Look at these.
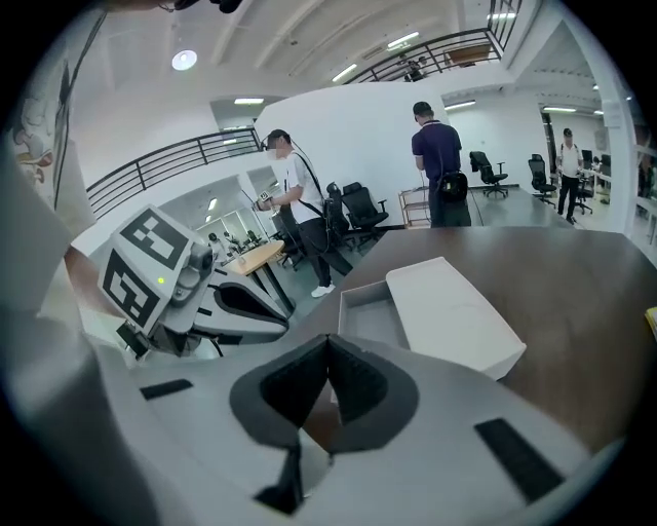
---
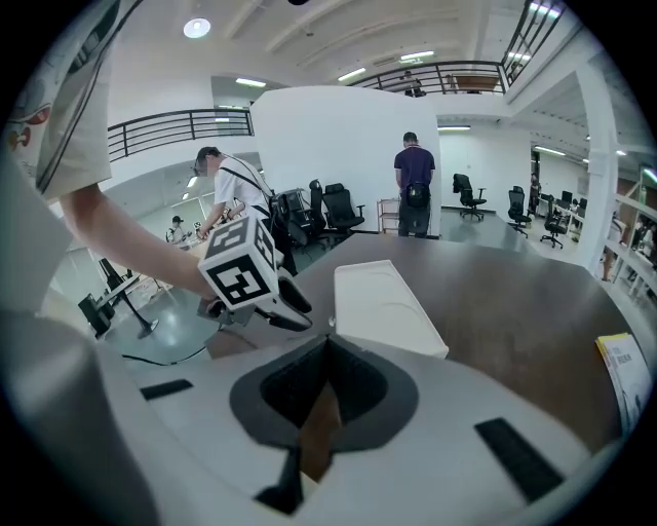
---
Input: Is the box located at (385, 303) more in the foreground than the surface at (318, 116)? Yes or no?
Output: Yes
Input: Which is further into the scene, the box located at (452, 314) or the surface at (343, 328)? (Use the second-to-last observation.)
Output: The surface at (343, 328)
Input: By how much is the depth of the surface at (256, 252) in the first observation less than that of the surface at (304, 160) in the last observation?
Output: 123 cm
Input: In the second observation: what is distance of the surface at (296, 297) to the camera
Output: Approx. 27 cm
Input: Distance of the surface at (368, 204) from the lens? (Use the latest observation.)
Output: Approx. 269 cm
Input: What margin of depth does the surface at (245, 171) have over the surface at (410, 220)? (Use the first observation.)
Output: Approx. 107 cm
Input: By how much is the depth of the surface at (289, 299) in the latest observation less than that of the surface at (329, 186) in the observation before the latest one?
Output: 229 cm
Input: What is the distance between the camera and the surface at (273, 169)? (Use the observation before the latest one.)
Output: Approx. 391 cm
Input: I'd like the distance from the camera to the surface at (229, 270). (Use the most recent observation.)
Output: Approx. 14 cm
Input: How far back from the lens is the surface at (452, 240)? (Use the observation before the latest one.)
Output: Approx. 50 cm
